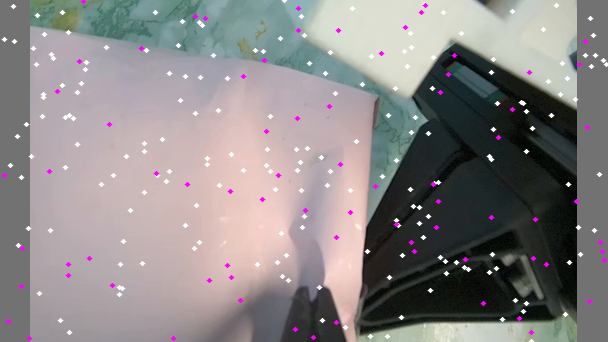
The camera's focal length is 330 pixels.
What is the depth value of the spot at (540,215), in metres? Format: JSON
{"estimate_m": 0.082}
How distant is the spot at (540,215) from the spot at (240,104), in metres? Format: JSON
{"estimate_m": 0.086}
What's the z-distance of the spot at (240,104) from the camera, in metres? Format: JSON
{"estimate_m": 0.107}
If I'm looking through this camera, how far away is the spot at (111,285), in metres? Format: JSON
{"estimate_m": 0.090}
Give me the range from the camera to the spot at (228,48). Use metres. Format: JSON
{"estimate_m": 0.199}
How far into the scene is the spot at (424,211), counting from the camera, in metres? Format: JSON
{"estimate_m": 0.107}
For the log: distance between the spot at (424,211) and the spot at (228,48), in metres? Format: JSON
{"estimate_m": 0.150}
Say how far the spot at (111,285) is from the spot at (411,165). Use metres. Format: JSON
{"estimate_m": 0.093}
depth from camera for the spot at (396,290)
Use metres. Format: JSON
{"estimate_m": 0.118}
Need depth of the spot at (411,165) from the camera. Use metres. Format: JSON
{"estimate_m": 0.114}
